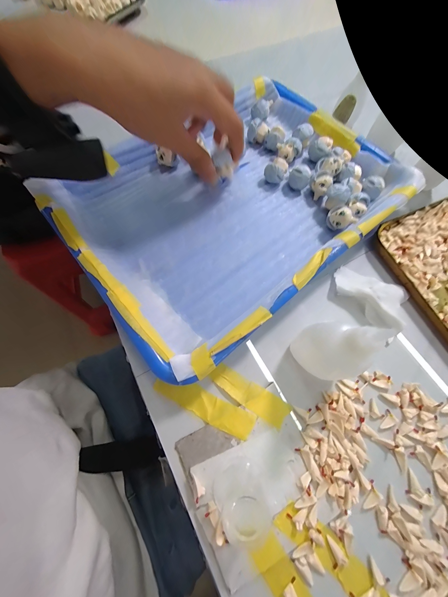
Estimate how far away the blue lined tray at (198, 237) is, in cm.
23.1
